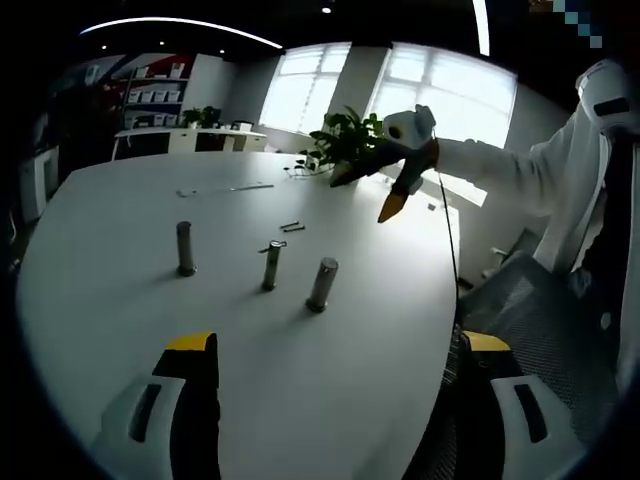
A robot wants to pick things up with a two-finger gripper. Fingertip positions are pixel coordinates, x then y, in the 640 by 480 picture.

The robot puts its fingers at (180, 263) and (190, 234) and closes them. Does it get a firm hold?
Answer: Yes

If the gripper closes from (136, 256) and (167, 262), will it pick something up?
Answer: No

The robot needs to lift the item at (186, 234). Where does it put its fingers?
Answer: [[169, 249], [200, 246]]

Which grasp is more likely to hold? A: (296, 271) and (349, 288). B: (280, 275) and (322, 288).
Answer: A

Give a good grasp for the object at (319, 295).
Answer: [[301, 278], [341, 285]]

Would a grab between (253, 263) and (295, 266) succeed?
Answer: Yes

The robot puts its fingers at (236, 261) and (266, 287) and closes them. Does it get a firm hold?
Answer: No

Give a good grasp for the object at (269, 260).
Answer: [[263, 257], [286, 270]]

